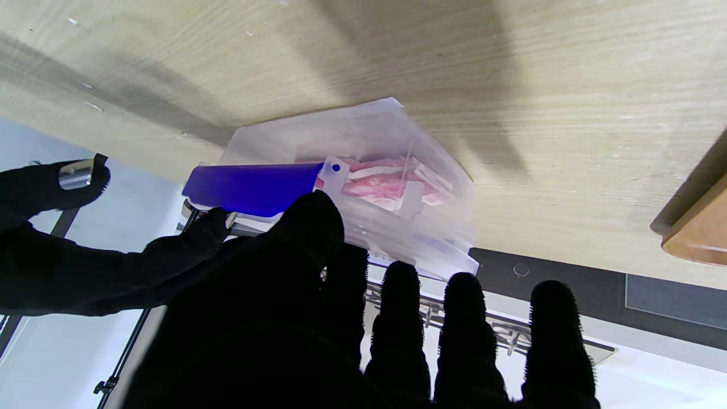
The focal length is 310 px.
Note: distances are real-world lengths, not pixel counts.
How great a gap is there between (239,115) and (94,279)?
0.132 m

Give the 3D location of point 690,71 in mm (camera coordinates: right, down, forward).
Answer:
(97, -41, 91)

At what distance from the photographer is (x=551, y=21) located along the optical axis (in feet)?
0.298

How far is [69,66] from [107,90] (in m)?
0.027

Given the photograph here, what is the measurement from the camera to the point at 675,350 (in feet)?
1.171

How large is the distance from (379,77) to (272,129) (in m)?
0.103

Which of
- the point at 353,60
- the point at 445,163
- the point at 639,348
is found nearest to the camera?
the point at 353,60

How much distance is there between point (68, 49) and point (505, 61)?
0.890 feet

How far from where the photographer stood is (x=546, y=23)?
3.61 inches

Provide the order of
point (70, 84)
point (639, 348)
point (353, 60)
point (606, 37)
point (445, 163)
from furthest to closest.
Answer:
point (639, 348)
point (70, 84)
point (445, 163)
point (353, 60)
point (606, 37)

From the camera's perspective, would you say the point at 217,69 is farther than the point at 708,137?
Yes

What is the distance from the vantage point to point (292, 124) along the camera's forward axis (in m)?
0.200

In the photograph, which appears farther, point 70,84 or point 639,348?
point 639,348

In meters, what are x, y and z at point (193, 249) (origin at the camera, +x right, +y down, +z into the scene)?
(-0.111, 0.027, 0.193)

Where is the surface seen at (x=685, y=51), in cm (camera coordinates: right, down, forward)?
(9.0, -4.4, 8.6)

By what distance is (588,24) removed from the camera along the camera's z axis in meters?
0.088

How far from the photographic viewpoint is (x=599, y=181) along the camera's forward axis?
17.0 centimetres

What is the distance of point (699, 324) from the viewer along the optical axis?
0.356 meters

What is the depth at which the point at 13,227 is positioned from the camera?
0.143 m

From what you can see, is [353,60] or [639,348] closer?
[353,60]

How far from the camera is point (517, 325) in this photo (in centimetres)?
43.6

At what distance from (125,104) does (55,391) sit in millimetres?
1046

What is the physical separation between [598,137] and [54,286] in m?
0.274
